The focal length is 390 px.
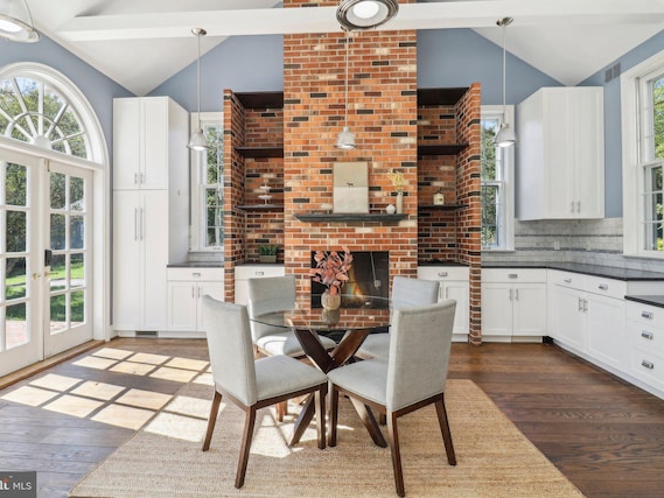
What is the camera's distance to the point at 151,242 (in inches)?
185

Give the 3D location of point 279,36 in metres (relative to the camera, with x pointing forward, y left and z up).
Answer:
(5.17, 0.70, 2.83)

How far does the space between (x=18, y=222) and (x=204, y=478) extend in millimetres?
3011

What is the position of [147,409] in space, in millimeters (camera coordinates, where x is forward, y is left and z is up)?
(2803, 1331, -1162)

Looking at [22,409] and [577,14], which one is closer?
[22,409]

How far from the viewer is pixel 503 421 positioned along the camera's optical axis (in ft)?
8.65

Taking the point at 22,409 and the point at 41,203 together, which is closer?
the point at 22,409

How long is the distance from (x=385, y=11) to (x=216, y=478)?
8.62 ft

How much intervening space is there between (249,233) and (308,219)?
1.21m

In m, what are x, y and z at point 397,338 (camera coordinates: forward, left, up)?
(1.89, -0.32, -0.43)

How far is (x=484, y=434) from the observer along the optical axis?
8.08 ft

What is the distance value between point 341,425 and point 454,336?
2465mm

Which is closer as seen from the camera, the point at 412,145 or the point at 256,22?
the point at 256,22

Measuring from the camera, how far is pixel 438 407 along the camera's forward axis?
2.13 meters

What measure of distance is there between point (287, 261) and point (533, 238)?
3182mm

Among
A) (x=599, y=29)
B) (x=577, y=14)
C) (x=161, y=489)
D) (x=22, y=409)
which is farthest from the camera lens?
(x=599, y=29)

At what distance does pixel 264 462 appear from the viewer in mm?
2156

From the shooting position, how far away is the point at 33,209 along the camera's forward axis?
3671mm

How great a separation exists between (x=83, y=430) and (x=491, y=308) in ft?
13.2

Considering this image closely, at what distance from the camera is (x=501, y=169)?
5122 mm

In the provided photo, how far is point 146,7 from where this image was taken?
394 cm

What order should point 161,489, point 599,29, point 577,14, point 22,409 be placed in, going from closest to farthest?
point 161,489
point 22,409
point 577,14
point 599,29

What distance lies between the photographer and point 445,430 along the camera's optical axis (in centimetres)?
212
